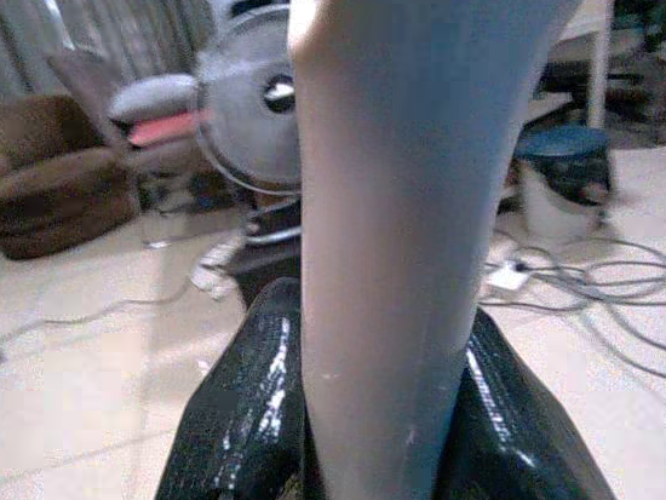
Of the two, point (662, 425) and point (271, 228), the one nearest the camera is point (662, 425).
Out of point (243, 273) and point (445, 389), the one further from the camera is point (243, 273).
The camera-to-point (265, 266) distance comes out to 1.08 meters.
